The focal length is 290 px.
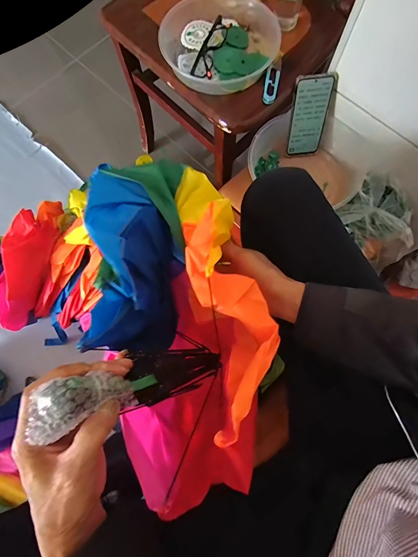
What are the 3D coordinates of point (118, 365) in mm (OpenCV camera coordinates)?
(-94, 90, 296)

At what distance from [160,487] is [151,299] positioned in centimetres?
22.2

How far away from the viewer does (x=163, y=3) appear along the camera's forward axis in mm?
609

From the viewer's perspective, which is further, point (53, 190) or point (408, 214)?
point (53, 190)

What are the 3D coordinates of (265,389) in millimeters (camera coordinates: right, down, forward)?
(155, 309, 789)

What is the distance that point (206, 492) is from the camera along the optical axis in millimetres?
343

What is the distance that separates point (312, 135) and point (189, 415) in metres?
0.63

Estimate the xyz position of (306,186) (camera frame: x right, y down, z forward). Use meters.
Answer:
(0.151, -0.143, 0.442)

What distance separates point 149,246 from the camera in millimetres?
411

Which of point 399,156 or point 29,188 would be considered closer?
point 399,156

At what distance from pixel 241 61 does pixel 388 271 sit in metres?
0.75

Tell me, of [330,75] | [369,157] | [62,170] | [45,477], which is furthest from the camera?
[62,170]

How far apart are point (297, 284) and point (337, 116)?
1.492 ft

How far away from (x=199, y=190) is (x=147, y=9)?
0.47 m

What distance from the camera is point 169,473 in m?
0.32

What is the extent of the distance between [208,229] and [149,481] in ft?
0.94

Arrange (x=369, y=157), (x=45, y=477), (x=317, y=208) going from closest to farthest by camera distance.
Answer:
(x=45, y=477) → (x=317, y=208) → (x=369, y=157)

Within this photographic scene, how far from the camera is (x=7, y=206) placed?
100.4 centimetres

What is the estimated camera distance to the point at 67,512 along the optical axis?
23.7 cm

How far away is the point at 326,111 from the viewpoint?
599 millimetres

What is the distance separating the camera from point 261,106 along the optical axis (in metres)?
0.55

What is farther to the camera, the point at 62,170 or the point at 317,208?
the point at 62,170

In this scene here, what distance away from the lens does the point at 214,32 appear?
56.5 centimetres
